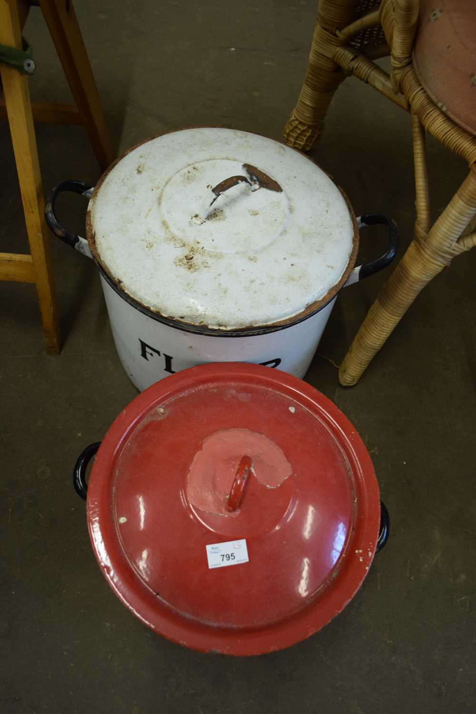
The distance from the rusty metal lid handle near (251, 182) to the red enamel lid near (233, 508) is 417 mm.
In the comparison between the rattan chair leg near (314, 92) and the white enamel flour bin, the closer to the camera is the white enamel flour bin.
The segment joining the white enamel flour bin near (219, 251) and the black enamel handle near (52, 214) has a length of 247 mm.
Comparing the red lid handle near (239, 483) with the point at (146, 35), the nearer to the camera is the red lid handle near (239, 483).
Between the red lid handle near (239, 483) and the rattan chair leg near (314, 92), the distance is 859 mm.
